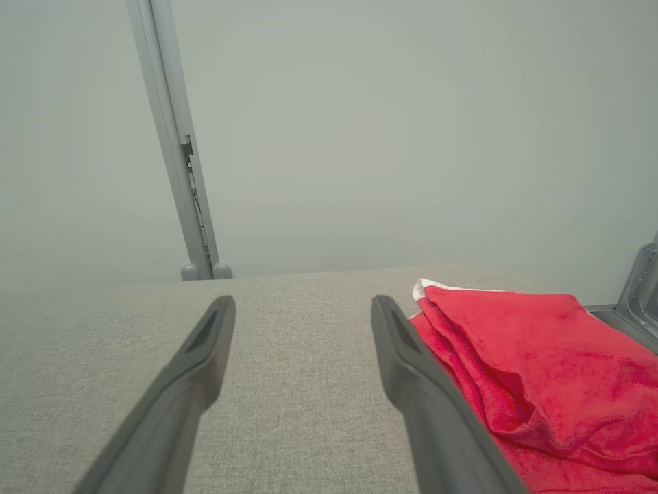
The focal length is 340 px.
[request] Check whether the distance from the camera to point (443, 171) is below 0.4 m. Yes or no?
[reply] no
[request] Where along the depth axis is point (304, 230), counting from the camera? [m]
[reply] 0.715
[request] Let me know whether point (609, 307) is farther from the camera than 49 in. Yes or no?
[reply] no
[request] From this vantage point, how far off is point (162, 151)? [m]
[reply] 0.625
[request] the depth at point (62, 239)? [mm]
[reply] 667
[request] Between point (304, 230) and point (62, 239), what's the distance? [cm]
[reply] 51.8
